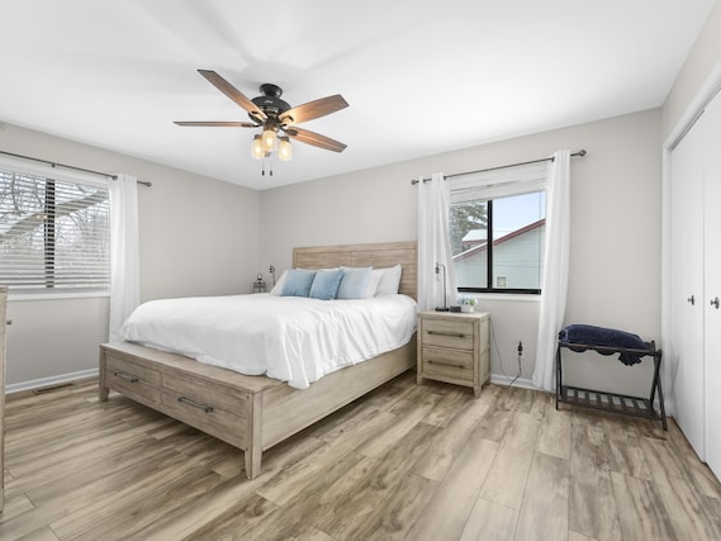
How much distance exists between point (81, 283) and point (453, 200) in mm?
3917

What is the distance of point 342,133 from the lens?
3.13m

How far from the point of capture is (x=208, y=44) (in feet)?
6.27

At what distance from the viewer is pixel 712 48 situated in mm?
1621

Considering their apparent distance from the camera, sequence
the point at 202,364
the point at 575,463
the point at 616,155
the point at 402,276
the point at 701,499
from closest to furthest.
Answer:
the point at 701,499, the point at 575,463, the point at 202,364, the point at 616,155, the point at 402,276

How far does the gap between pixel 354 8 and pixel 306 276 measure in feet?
8.59

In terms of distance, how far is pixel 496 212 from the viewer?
11.0ft

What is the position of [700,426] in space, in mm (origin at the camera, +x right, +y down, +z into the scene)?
(1934, 886, 1855)

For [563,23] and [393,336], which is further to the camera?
[393,336]

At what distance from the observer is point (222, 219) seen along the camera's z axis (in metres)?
4.69

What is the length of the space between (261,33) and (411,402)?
8.88 ft

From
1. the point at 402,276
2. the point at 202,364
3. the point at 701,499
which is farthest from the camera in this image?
the point at 402,276

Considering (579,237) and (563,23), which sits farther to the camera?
(579,237)

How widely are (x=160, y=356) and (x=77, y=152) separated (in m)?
2.48

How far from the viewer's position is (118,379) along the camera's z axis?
8.51 feet

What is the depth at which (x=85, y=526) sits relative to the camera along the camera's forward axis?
141 cm

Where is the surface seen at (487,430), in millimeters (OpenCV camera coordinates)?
(864, 1084, 2247)

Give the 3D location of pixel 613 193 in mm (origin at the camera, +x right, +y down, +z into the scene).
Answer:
(2108, -642, 2724)

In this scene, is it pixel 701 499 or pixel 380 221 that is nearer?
pixel 701 499

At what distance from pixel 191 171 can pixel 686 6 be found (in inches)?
181

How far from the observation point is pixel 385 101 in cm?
255

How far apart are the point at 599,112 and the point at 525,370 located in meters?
2.30

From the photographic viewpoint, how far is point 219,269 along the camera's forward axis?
4.65 metres
